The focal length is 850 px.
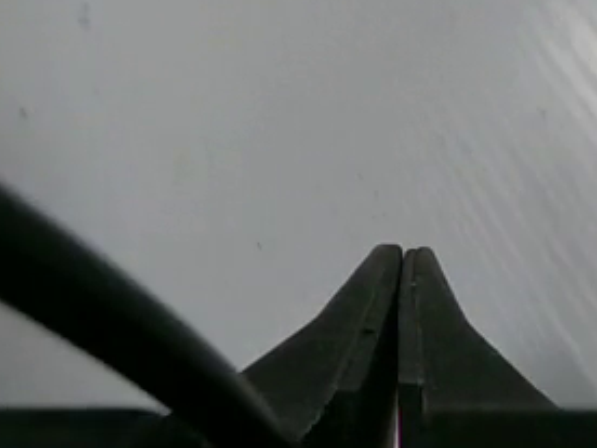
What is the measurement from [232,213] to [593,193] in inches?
4.12

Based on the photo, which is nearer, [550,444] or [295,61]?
[550,444]

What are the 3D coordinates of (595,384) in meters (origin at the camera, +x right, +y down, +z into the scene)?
(0.064, 0.035, 0.179)

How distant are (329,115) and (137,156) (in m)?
0.071

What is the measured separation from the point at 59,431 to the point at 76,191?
26.0 centimetres

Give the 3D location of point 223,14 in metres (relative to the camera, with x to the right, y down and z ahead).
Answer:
(-0.023, -0.066, 0.269)

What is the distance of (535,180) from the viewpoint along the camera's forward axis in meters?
0.197

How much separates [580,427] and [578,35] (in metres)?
0.183

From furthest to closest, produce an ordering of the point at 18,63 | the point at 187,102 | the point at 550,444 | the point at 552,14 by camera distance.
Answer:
the point at 18,63
the point at 187,102
the point at 552,14
the point at 550,444

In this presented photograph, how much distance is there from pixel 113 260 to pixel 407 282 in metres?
0.165

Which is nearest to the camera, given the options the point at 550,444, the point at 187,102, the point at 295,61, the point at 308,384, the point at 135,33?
the point at 550,444

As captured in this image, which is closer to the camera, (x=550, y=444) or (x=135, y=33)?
(x=550, y=444)

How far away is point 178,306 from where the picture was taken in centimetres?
25.2

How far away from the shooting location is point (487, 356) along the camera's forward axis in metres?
0.094

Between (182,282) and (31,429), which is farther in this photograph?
(182,282)

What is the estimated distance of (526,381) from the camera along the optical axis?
0.285 feet

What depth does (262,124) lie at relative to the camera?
249 mm

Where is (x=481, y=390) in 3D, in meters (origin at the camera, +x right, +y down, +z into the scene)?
(0.018, 0.016, 0.084)

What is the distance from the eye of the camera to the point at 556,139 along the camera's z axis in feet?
0.642

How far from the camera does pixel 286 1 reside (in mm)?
255

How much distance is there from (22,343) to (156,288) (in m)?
0.055

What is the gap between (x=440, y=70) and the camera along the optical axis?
21.9 centimetres

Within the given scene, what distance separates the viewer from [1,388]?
0.286 m
